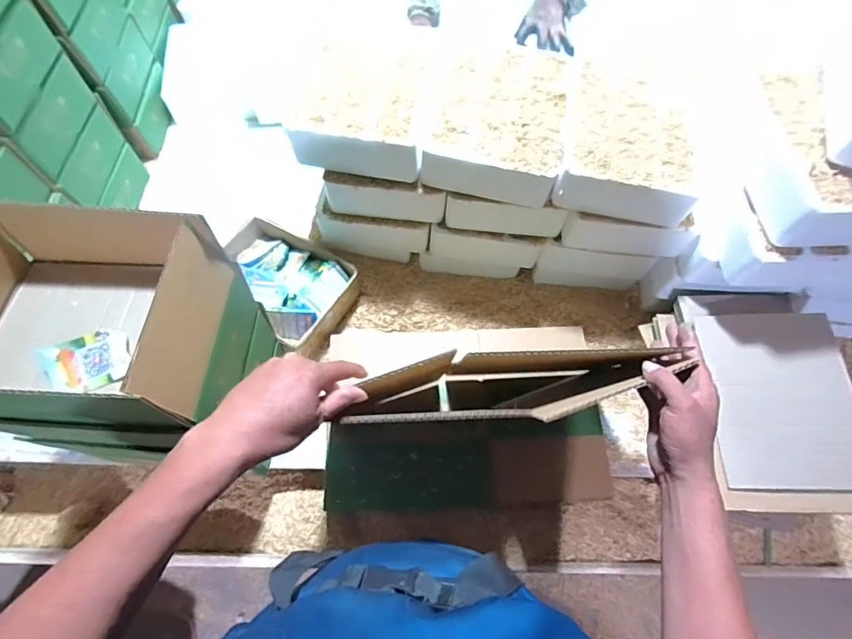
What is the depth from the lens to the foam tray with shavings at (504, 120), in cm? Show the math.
Opposite edges: (511, 40), (483, 199)
True size parallel to the image plane: about 23.7 cm
Apparent size = sqrt((511 - 483)^2 + (199 - 40)^2) = 161 px
Focal length: about 460 px
Distance = focal length * true size / apparent size = 460 * 23.7 / 161 = 67.7 cm
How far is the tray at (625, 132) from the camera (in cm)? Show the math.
Opposite edges: (626, 60), (626, 221)
True size parallel to the image plane: about 22.8 cm
Apparent size = 221 - 60 = 161 px
Distance = focal length * true size / apparent size = 460 * 22.8 / 161 = 65.1 cm
